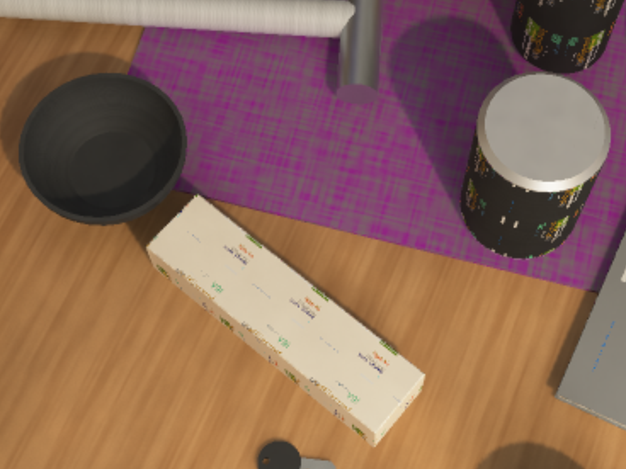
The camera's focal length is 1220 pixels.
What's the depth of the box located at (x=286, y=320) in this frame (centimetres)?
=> 70.1 centimeters
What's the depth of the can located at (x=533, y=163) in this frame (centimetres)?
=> 65.1 centimeters
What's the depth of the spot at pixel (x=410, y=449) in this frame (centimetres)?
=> 70.9 centimeters
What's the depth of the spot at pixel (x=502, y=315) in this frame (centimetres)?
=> 73.8 centimeters
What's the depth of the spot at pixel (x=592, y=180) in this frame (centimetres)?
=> 66.5 centimeters
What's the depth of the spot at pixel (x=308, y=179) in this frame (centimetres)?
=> 77.1 centimeters
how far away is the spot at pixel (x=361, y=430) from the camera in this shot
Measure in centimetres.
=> 69.6 centimeters
